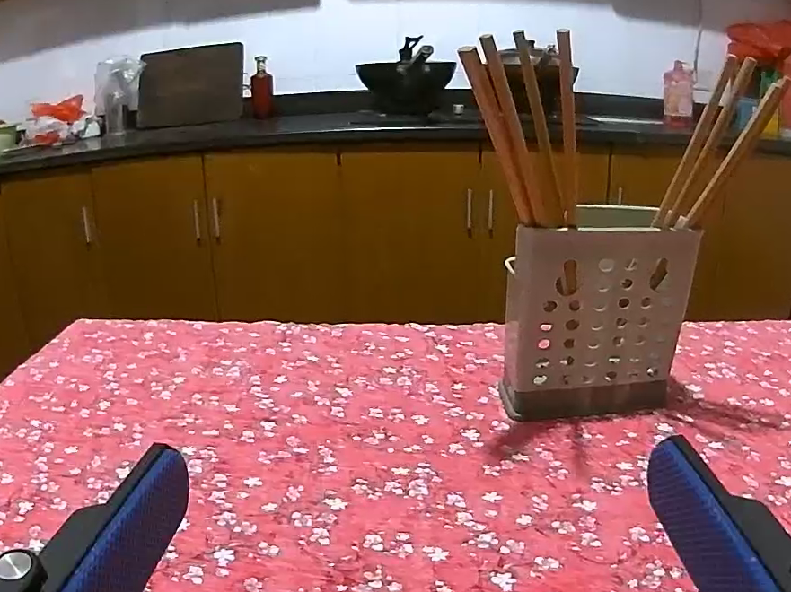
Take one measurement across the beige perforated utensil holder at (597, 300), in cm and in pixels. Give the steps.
Real size ≈ 15.5 cm
Edge pixels: (596, 413), (605, 205)
Apparent size = √((605 - 596)² + (413 - 205)²) = 208 px
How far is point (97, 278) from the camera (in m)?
1.50
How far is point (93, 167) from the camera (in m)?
1.39
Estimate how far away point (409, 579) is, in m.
0.25
